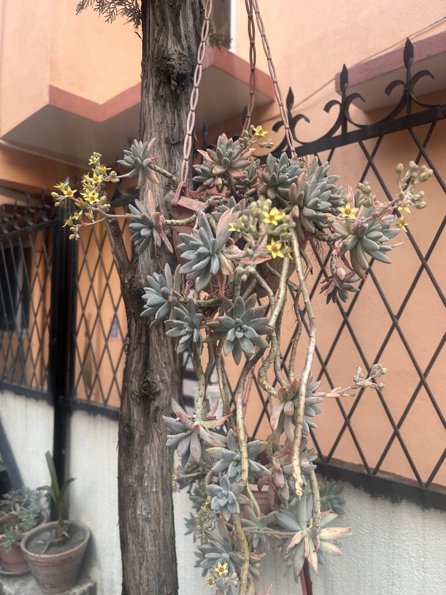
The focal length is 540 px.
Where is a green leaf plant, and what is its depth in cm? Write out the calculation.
Position in the image: (57, 501)
Endpoints: (48, 450), (61, 542)
Apparent span = √((61 − 48)² + (542 − 450)²) = 93 px
Actual span ≈ 32.5 cm
Depth = focal length × actual span ÷ apparent span = 540 × 32.5 ÷ 93 = 188.7 cm
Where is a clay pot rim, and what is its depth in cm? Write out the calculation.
Position in the image: (54, 555)
Endpoints: (21, 547), (91, 534)
Apparent span = √((91 − 21)² + (547 − 534)²) = 71 px
Actual span ≈ 24.3 cm
Depth = focal length × actual span ÷ apparent span = 540 × 24.3 ÷ 71 = 184.8 cm
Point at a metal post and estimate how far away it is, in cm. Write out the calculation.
Position in the image: (63, 334)
Endpoints: (60, 481), (68, 201)
Apparent span = √((68 − 60)² + (481 − 201)²) = 280 px
Actual span ≈ 107.7 cm
Depth = focal length × actual span ÷ apparent span = 540 × 107.7 ÷ 280 = 207.7 cm
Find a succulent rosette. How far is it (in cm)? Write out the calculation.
Position in the image: (308, 536)
Endpoints: (299, 500), (317, 573)
Apparent span = √((317 − 299)² + (573 − 500)²) = 75 px
Actual span ≈ 12.9 cm
Depth = focal length × actual span ÷ apparent span = 540 × 12.9 ÷ 75 = 92.9 cm
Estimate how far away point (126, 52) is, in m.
2.247
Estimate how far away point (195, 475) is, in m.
1.421
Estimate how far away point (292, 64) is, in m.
1.872
